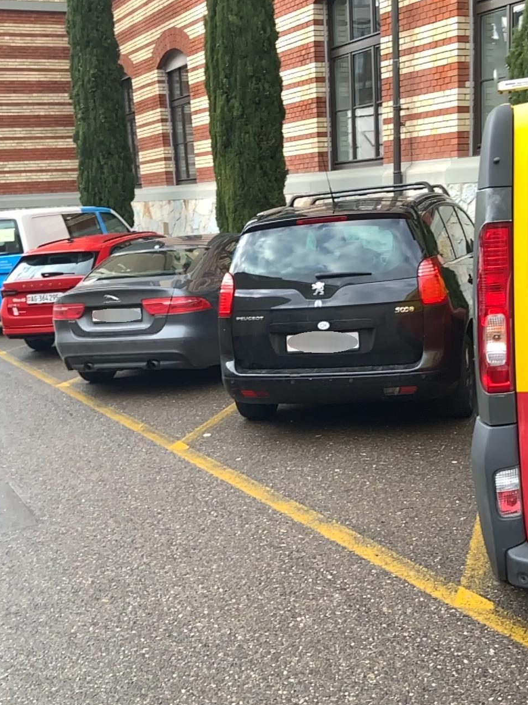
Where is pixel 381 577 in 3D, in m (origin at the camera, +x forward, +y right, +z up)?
(3.72, 0.51, -0.97)

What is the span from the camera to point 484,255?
2939 mm

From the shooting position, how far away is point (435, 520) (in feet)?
14.2

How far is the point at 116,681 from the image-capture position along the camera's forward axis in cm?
306

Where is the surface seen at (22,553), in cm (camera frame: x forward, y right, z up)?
(427, -119, -98)

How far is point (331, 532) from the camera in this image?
4270 millimetres

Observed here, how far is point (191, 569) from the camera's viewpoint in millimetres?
3973

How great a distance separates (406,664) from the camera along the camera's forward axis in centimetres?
298

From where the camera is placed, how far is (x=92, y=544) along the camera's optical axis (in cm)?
432

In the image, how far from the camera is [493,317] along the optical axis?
2953 millimetres

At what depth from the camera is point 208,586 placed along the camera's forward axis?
12.4ft
